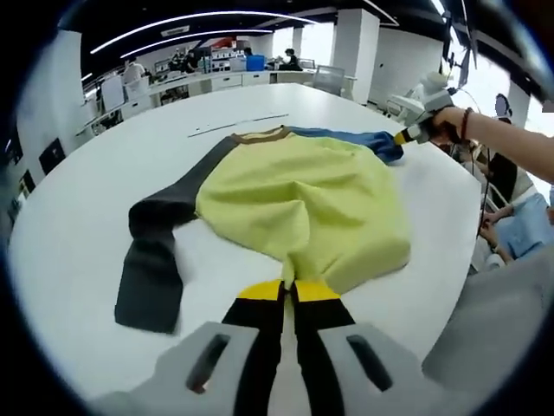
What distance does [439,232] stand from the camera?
20.8 cm

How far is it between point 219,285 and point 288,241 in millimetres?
81

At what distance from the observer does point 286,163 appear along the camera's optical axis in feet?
0.900

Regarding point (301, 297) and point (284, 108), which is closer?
point (301, 297)

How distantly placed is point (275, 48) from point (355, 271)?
7.100 metres

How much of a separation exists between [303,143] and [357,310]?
0.965ft

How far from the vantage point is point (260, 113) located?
0.493m

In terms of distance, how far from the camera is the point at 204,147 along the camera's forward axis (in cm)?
33.6

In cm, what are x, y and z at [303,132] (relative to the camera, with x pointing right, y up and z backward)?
(3.9, 15.9, -38.0)

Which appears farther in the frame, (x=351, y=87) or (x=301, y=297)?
(x=351, y=87)

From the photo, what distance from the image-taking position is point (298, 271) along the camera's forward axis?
0.125 metres

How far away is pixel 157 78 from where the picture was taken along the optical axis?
9.491 feet

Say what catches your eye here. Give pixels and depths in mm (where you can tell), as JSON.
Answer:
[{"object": "shirt", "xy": [303, 195], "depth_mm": 203}, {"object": "white round table", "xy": [69, 251]}]

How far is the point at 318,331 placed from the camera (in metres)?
0.060

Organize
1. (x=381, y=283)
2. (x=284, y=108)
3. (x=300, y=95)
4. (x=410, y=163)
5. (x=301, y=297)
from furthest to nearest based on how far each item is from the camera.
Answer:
(x=300, y=95) → (x=284, y=108) → (x=410, y=163) → (x=381, y=283) → (x=301, y=297)

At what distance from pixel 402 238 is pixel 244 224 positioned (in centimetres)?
16.2

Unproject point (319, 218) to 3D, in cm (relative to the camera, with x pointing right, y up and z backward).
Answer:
(3.6, -1.5, -19.3)

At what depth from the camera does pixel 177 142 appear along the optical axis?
35.8 centimetres
